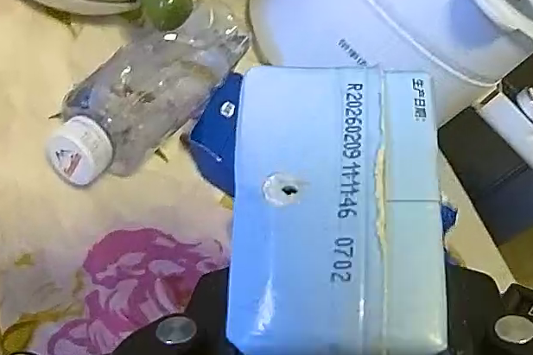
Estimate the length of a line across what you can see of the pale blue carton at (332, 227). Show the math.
Real size ≈ 3.5 cm
Edge pixels: (231, 226), (443, 230)
Size in the image = √((443 − 231)² + (230 − 226)²) = 212 px
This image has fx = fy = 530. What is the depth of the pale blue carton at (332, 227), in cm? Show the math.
Distance from the camera = focal length × real size / size in the image = 530 × 3.5 / 212 = 8.8 cm
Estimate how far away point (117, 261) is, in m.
0.249
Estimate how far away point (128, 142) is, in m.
0.279
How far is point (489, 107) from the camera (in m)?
0.487
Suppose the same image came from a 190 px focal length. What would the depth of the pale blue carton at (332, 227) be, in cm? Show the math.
Distance from the camera = focal length × real size / size in the image = 190 × 3.5 / 212 = 3.1 cm
